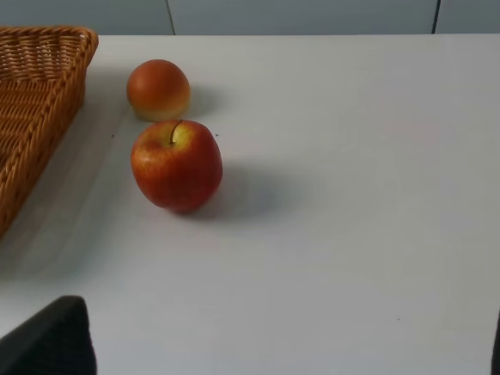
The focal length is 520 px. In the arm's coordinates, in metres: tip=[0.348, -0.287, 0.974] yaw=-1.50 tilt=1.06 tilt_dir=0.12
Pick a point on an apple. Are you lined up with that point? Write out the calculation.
Apple: pixel (176, 164)
Spot straight below the gripper: below the picture
Gap right in the picture ≈ -0.102 m
Gap up in the picture ≈ 0.223 m
Picture right, in the arm's axes = (cos(yaw), sin(yaw)) = (cos(-1.50), sin(-1.50)) = (0.071, -0.997)
Picture up, in the arm's axes = (-sin(yaw), cos(yaw)) = (0.997, 0.071)
Move = gap right * picture right + gap up * picture up = -0.102 * (0.071, -0.997) + 0.223 * (0.997, 0.071) = (0.215, 0.118) m
Goal = tip + move = (0.348, -0.287) + (0.215, 0.118) = (0.563, -0.169) m
Length of the move = sqrt(0.215^2 + 0.118^2) = 0.245 m
Lined up (within 0.02 m)? 0.245 >= 0.02, so no
